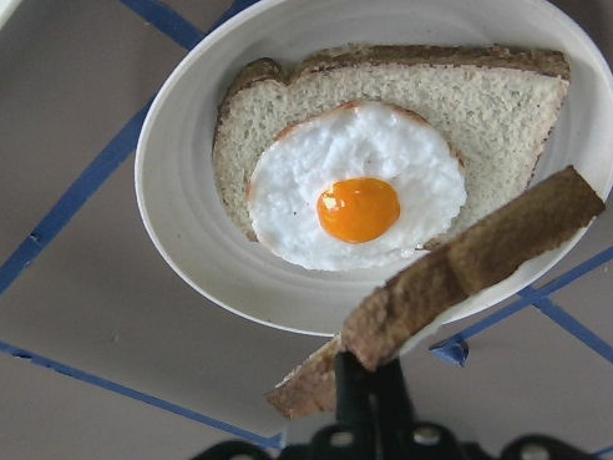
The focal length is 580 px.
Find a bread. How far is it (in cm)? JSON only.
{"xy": [533, 223], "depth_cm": 14.3}
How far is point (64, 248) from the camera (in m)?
0.288
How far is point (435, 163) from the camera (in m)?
0.231
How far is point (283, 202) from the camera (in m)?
0.245
